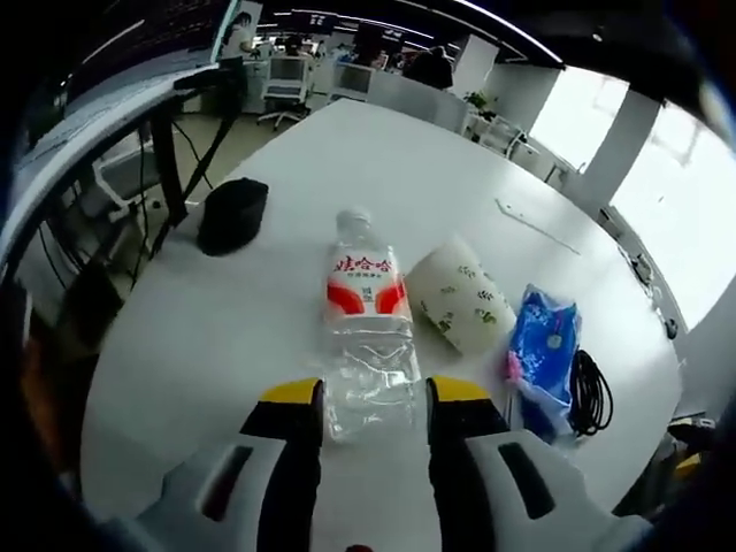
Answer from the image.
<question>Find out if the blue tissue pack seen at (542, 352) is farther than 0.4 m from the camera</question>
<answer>No</answer>
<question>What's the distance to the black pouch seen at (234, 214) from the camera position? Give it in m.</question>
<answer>Estimated at 0.174 m.</answer>
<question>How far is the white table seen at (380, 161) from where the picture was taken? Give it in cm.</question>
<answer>Close to 38.9 cm.</answer>
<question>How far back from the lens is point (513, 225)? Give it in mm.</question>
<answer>It's about 390 mm away.</answer>
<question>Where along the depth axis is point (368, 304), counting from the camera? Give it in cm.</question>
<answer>That's 13.1 cm.</answer>
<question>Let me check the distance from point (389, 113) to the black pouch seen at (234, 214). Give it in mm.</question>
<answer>Just about 765 mm.</answer>
